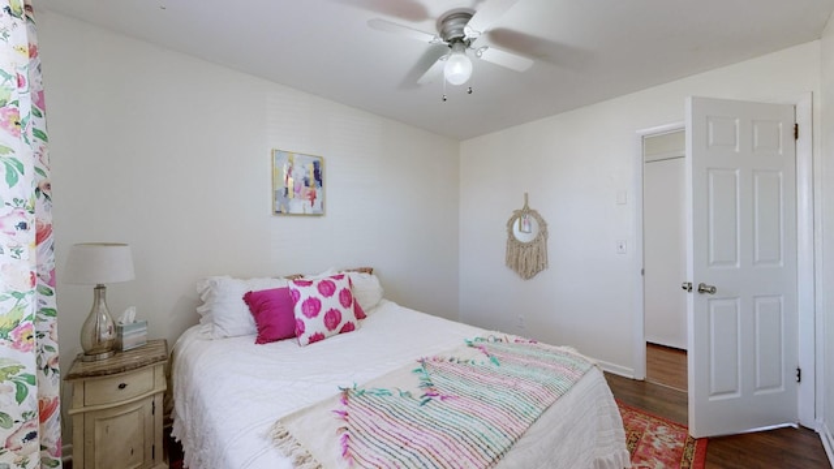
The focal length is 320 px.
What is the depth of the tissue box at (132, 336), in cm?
170.7
